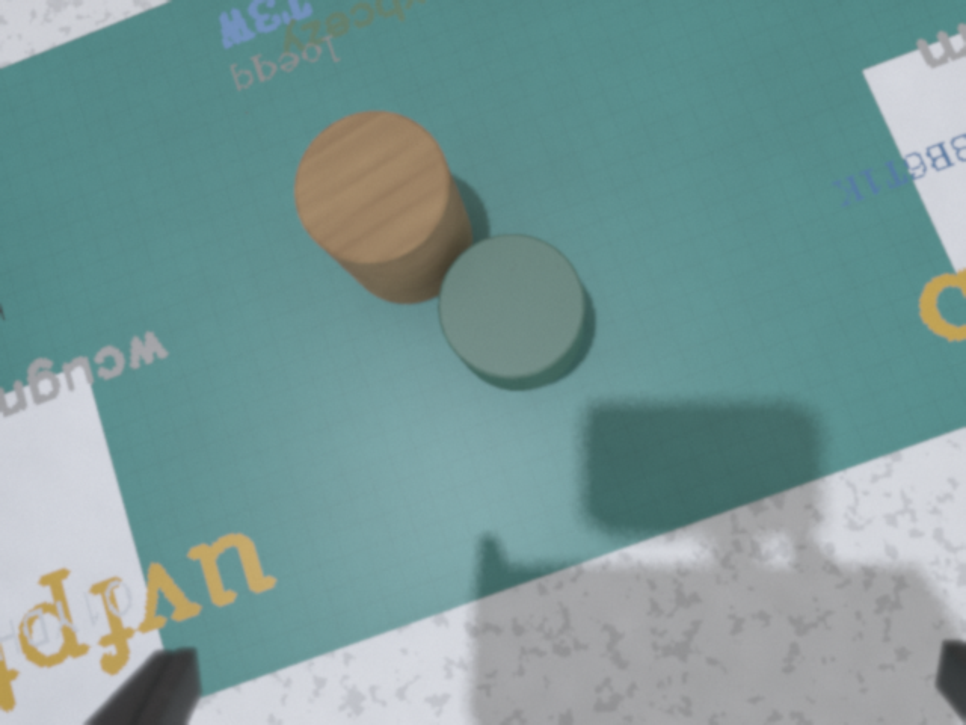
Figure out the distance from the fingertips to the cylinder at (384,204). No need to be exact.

It's 0.16 meters.

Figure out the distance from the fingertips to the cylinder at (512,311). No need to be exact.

It's 0.15 meters.

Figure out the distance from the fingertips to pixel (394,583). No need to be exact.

It's 0.18 meters.

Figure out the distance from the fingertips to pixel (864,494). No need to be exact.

It's 0.19 meters.

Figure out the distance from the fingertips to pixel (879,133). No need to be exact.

It's 0.24 meters.

